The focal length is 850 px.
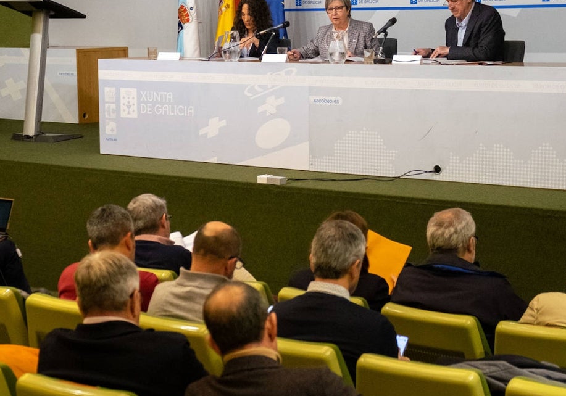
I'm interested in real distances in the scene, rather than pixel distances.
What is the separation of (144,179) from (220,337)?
3362 millimetres

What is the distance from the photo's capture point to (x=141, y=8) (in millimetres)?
8841

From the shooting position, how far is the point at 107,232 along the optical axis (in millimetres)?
3247

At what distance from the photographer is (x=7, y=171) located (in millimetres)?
5840

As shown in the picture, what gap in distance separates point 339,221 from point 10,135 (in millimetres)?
5178

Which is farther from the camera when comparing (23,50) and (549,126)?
(23,50)

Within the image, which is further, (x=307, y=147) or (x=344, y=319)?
(x=307, y=147)

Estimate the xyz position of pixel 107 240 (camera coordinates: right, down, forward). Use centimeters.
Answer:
(-67, 16, 325)

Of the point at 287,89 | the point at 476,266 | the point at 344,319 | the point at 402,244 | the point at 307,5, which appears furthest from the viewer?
the point at 307,5

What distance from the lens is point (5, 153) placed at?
6176 mm

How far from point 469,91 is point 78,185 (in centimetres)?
256

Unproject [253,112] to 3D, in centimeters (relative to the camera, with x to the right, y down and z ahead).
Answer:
(-19, -53, 532)

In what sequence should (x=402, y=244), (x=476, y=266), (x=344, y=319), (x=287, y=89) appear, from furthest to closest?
(x=287, y=89) > (x=402, y=244) > (x=476, y=266) > (x=344, y=319)

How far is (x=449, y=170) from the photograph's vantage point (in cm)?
485

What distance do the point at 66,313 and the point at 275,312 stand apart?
2.23ft

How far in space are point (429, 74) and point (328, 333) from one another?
105 inches

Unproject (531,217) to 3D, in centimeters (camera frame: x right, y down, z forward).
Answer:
(121, 9, 420)

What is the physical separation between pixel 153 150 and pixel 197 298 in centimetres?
309

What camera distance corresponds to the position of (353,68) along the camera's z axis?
499 cm

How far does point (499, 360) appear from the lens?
233 cm

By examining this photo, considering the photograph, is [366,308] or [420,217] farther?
[420,217]

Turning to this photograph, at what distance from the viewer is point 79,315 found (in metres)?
2.65

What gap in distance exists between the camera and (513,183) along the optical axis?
4697mm
